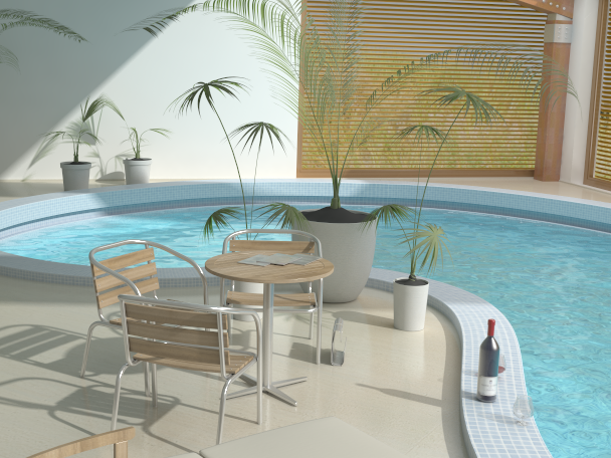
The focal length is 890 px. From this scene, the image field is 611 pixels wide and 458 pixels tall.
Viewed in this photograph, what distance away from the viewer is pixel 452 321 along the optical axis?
251 inches

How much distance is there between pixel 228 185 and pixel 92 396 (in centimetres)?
796

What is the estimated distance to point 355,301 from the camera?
6862 mm

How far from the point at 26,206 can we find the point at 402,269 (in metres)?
4.44

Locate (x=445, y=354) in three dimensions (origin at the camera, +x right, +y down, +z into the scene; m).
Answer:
(0.89, 0.80, 5.70)

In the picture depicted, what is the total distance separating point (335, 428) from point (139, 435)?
1315 mm

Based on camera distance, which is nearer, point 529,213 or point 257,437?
point 257,437

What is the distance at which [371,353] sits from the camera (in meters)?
5.67

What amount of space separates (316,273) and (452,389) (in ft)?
3.67

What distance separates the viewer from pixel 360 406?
4.79 metres

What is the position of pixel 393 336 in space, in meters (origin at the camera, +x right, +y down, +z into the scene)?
(0.59, 0.73, 6.02)

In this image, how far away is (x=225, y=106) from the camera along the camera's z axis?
43.4ft

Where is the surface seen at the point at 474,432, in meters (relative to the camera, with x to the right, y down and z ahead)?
(0.81, 0.98, 4.31)

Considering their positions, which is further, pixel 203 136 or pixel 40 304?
pixel 203 136

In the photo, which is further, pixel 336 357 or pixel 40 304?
pixel 40 304

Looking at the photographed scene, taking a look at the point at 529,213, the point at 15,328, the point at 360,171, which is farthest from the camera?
the point at 360,171

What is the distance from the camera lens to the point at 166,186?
12.1 metres

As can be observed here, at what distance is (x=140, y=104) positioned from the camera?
12896 mm

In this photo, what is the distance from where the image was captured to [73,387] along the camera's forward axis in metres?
4.92

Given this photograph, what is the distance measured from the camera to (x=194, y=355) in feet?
13.6

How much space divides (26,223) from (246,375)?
618cm

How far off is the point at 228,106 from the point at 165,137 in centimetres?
104

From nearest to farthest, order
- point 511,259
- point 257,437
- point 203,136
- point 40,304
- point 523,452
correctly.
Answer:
1. point 257,437
2. point 523,452
3. point 40,304
4. point 511,259
5. point 203,136
